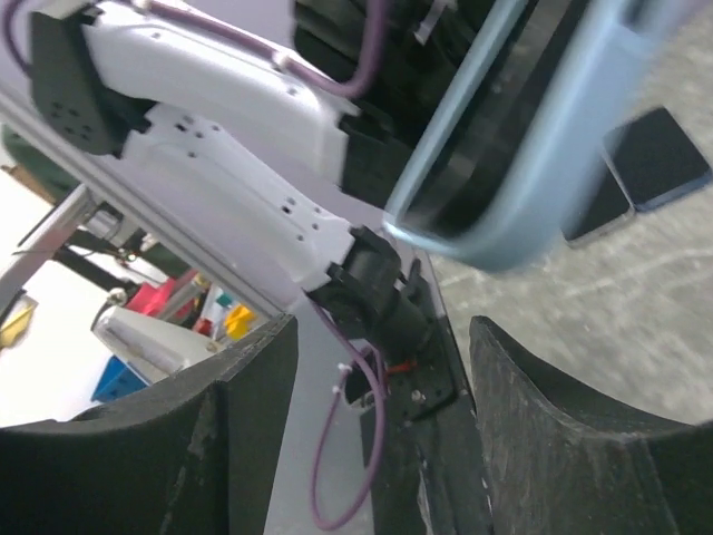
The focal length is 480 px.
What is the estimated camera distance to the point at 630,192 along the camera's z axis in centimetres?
45.2

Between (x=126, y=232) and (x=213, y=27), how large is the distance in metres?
0.667

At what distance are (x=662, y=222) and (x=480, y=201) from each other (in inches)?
16.51

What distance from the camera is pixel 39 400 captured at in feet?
8.274

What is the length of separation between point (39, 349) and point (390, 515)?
283.0 cm

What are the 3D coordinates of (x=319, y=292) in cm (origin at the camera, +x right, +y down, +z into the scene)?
(-3.3, 2.3, 45.2)

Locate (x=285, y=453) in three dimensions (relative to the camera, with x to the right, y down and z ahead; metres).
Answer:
(-0.081, 0.215, 0.571)

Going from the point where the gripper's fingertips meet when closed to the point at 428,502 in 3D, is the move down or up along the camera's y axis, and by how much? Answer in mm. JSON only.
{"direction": "down", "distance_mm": 172}

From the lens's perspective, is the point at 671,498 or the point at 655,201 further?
the point at 655,201

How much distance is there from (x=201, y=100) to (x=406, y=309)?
0.895 feet

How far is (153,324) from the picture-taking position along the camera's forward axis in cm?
80.0

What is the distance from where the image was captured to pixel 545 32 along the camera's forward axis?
75 mm

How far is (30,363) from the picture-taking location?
2.605 meters

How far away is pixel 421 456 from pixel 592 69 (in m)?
0.407

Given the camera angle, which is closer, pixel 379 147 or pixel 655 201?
pixel 379 147

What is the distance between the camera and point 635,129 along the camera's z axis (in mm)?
502

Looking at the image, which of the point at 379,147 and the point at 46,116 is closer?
the point at 379,147

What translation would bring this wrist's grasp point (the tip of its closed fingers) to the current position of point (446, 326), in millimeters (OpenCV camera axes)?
(91, 46, 374)

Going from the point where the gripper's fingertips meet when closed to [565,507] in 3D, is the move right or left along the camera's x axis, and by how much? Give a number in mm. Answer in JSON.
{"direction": "right", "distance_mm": 19}

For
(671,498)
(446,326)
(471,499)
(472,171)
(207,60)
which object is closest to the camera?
(671,498)

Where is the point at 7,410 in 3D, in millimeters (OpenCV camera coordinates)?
(-1628, 671, 2408)

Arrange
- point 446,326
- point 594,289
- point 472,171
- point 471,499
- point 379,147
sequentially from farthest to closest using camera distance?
point 446,326 → point 594,289 → point 471,499 → point 379,147 → point 472,171

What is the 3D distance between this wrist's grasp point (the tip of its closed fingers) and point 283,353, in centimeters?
3.2

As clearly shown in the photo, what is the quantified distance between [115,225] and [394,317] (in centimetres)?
62.9

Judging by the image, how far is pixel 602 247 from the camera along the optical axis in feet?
1.439

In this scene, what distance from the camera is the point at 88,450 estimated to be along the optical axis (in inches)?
2.12

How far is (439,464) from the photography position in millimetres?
406
